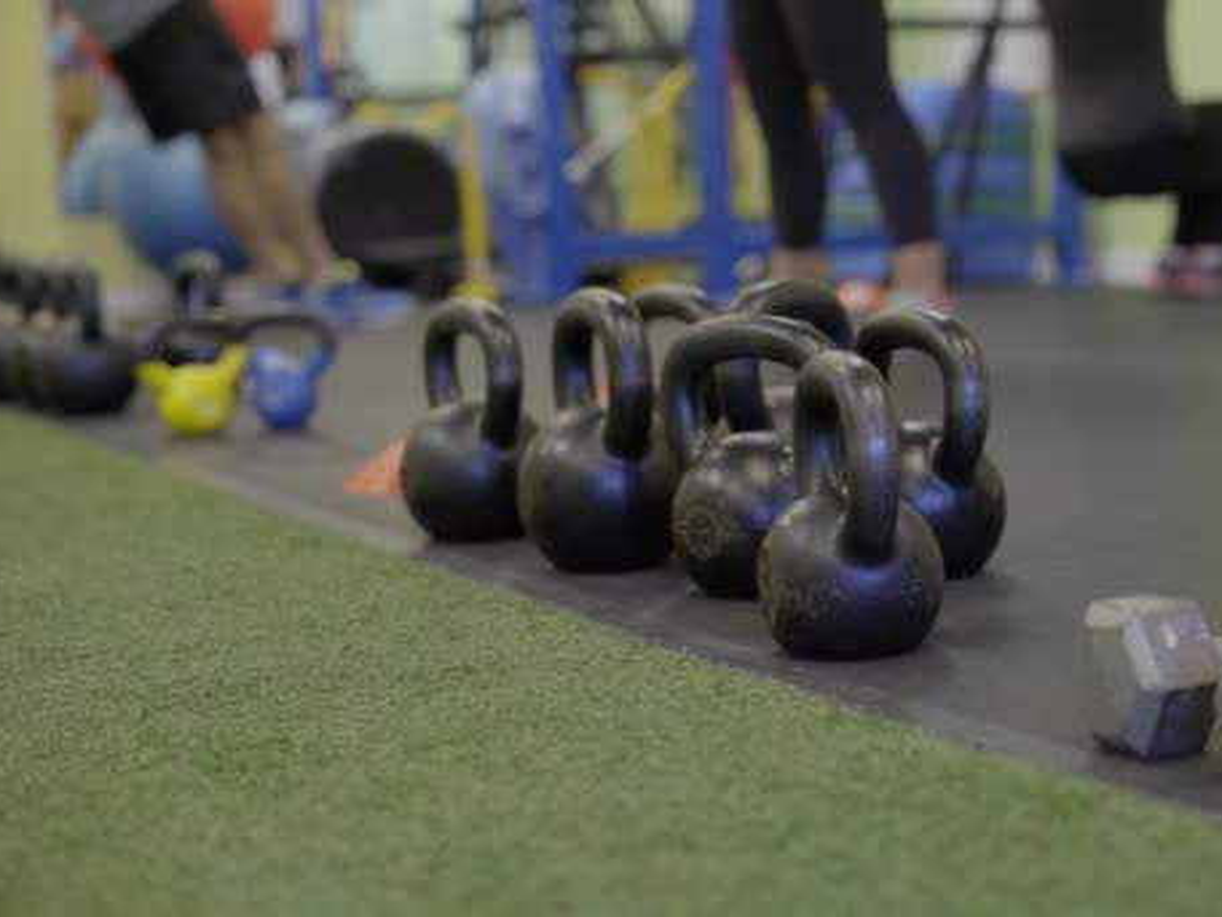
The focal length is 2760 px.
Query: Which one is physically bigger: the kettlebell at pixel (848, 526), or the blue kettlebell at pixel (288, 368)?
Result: the kettlebell
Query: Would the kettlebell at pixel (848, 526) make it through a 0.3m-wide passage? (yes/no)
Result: yes
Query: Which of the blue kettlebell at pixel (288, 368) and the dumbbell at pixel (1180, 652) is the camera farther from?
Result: the blue kettlebell
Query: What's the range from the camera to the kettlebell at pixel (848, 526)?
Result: ~2.4m
